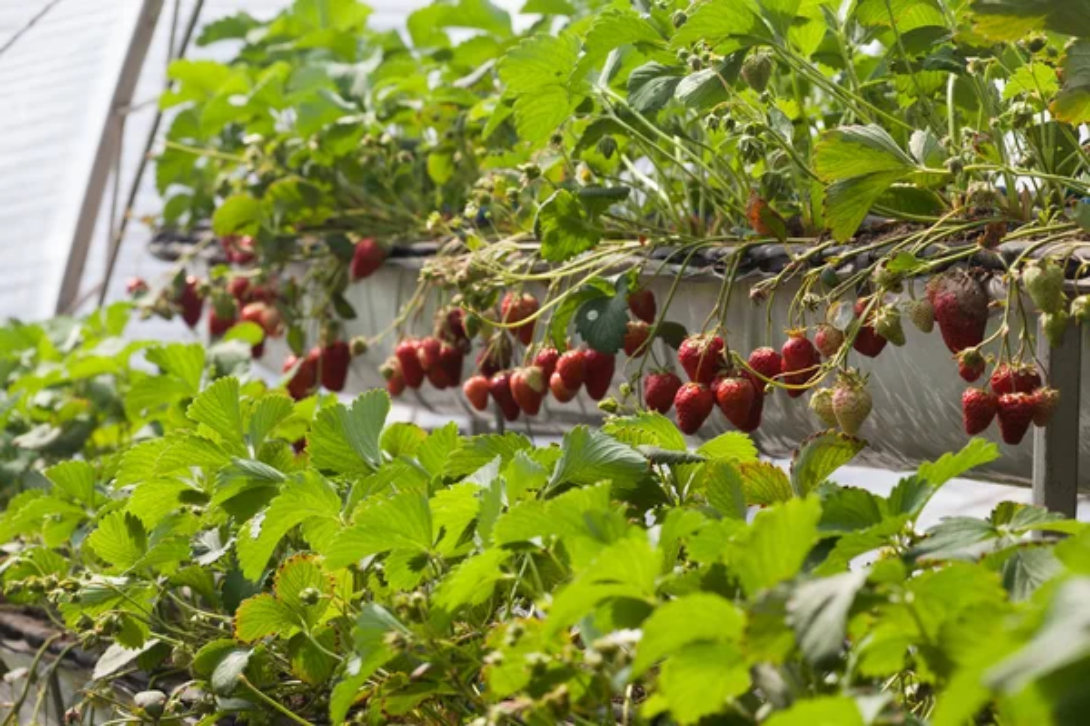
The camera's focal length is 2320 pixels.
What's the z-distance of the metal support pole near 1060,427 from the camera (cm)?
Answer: 146.9cm
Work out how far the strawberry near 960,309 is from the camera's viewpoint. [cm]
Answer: 141.9cm
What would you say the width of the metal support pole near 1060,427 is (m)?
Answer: 0.028m
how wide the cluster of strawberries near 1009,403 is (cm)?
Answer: 5.7cm
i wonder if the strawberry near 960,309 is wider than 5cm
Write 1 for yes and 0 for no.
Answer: 0
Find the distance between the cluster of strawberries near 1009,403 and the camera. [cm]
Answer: 138.5cm
